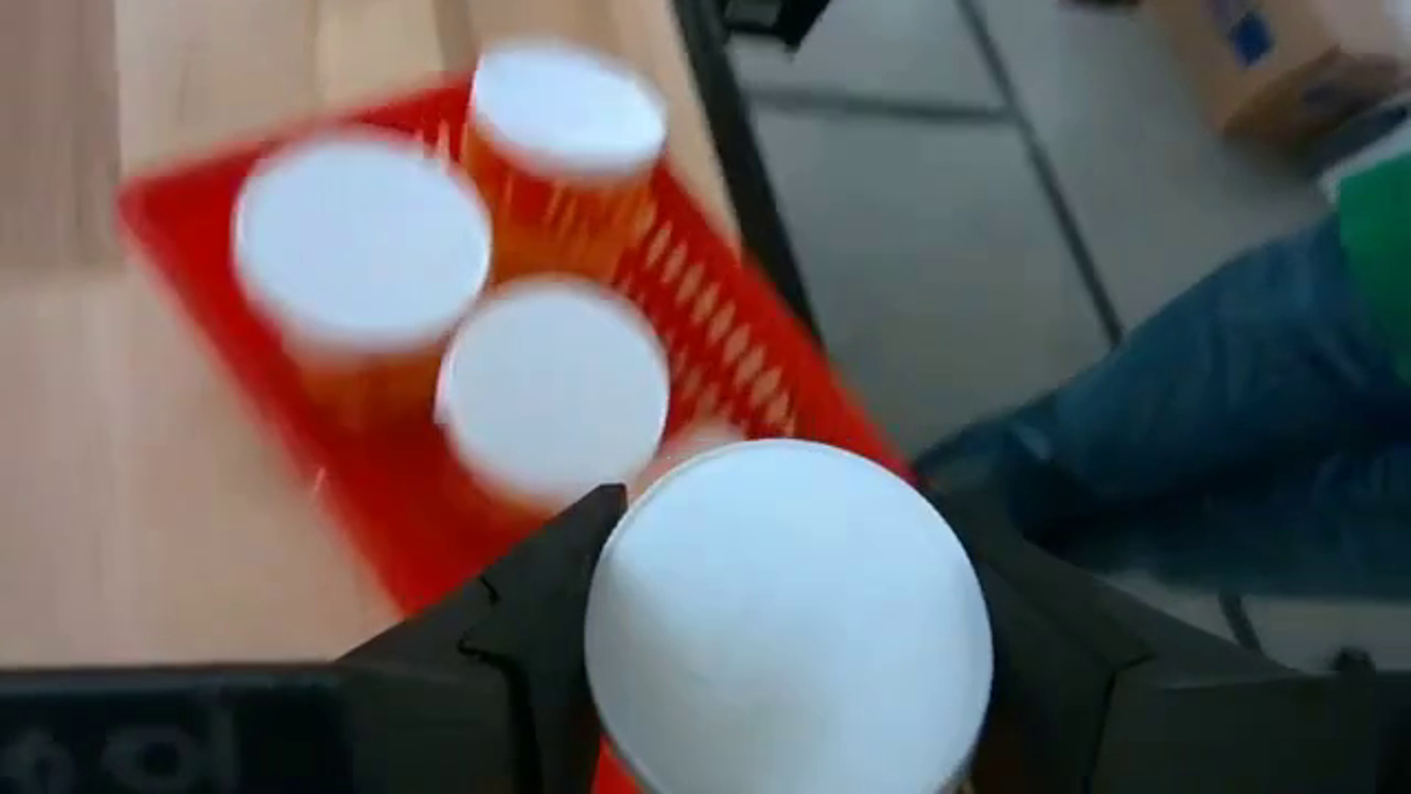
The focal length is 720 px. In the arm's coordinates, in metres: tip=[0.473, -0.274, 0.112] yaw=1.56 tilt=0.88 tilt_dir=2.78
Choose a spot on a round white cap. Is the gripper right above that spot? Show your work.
Round white cap: pixel (790, 658)
Spot straight below the gripper: (775, 528)
Gap right in the image ≈ -0.012 m (measured in the arm's xy plane; from this camera angle, the point appears right of the landing spot)
Gap up in the image ≈ -0.022 m
Image right, in the arm's axes = (cos(yaw), sin(yaw)) = (cos(1.56), sin(1.56)) = (0.011, 1.000)
Image up, in the arm's axes = (-sin(yaw), cos(yaw)) = (-1.000, 0.011)
Move = gap right × image right + gap up × image up = -0.012 × (0.011, 1.000) + (-0.022) × (-1.000, 0.011) = (0.022, -0.012) m
New position = tip + move = (0.473, -0.274) + (0.022, -0.012) = (0.495, -0.286) m
Length of the move = √(0.022² + (-0.012)²) = 0.025 m
Lined up (within 0.02 m)? 0.025 ≥ 0.02, so no
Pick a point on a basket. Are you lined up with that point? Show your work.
Basket: pixel (752, 378)
Spot straight below the gripper: (775, 528)
Gap right in the image ≈ 0.022 m (measured in the arm's xy plane; from this camera angle, the point appears left of the landing spot)
Gap up in the image ≈ 0.058 m
Image right, in the arm's axes = (cos(yaw), sin(yaw)) = (cos(1.56), sin(1.56)) = (0.011, 1.000)
Image up, in the arm's axes = (-sin(yaw), cos(yaw)) = (-1.000, 0.011)
Move = gap right × image right + gap up × image up = 0.022 × (0.011, 1.000) + 0.058 × (-1.000, 0.011) = (-0.058, 0.023) m
New position = tip + move = (0.473, -0.274) + (-0.058, 0.023) = (0.415, -0.251) m
Length of the move = √((-0.058)² + 0.023²) = 0.062 m
Lined up (within 0.02 m)? 0.062 ≥ 0.02, so no
